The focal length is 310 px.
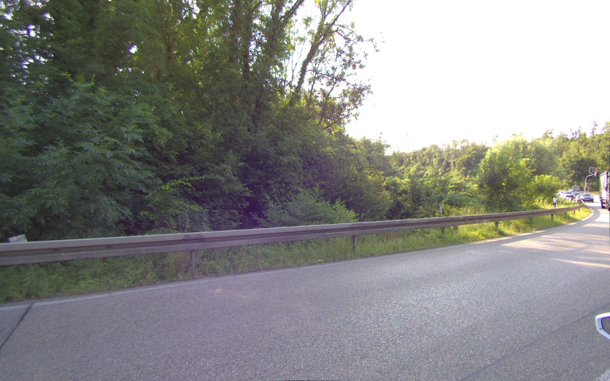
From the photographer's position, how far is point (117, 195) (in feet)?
24.8

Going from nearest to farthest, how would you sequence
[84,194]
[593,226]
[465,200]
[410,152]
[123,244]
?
1. [123,244]
2. [84,194]
3. [593,226]
4. [465,200]
5. [410,152]

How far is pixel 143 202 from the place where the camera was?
9051 millimetres

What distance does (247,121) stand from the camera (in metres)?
14.9

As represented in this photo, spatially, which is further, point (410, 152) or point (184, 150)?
point (410, 152)

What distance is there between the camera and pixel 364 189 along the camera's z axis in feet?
60.9

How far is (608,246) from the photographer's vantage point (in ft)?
29.6

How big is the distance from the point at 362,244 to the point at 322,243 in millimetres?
1190

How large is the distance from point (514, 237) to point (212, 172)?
1132 centimetres

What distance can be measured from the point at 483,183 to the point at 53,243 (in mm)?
21321

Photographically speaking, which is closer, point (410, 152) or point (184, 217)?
point (184, 217)

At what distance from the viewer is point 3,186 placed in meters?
5.20

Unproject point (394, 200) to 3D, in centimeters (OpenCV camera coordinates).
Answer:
(621, 54, 2234)

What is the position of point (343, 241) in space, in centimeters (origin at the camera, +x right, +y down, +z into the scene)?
(92, 116, 783)

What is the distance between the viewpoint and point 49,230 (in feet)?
17.6

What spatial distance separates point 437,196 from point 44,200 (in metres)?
19.7

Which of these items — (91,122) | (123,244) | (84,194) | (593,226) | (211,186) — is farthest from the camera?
(593,226)

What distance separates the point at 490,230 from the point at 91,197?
12542mm

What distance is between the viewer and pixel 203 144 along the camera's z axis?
544 inches

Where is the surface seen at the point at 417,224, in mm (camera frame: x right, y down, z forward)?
(3309, 907, 9351)

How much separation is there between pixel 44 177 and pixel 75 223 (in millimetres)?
886

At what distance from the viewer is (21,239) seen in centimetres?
451
